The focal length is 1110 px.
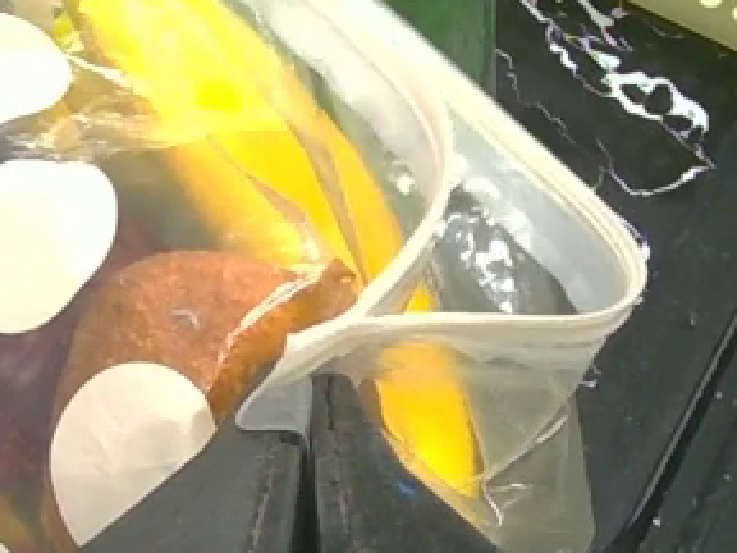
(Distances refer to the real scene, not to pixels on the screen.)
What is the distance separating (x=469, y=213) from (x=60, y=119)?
0.069 meters

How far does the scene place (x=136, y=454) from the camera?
0.481ft

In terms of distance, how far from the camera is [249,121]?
17.6cm

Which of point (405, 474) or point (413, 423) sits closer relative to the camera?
point (405, 474)

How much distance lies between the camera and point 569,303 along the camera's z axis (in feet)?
0.520

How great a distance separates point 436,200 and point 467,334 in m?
0.021

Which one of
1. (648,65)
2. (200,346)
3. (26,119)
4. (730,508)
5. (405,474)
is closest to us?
(405,474)

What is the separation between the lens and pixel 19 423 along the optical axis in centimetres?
15.8

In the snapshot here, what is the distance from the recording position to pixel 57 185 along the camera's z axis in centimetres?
16.8

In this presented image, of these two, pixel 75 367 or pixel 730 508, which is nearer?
pixel 75 367

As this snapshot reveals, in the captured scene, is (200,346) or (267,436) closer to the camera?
(267,436)

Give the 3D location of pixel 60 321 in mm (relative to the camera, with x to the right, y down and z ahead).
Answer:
(-44, 6, 157)

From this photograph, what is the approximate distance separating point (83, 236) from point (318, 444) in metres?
0.064

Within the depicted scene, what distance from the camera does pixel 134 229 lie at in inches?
6.35

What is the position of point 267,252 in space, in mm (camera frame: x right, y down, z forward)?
(-15, -3, 157)

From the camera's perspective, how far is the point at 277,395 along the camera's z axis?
0.131m

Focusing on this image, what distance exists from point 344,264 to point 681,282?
269 millimetres

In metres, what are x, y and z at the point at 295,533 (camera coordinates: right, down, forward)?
(-0.007, 0.023, 0.097)

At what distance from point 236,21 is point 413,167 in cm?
4.5

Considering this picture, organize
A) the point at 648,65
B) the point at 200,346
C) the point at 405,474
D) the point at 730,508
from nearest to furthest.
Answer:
the point at 405,474 → the point at 200,346 → the point at 730,508 → the point at 648,65

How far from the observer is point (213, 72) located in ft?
0.598

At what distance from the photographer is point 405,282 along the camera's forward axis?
0.148 m

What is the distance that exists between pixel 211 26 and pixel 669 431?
24.3cm
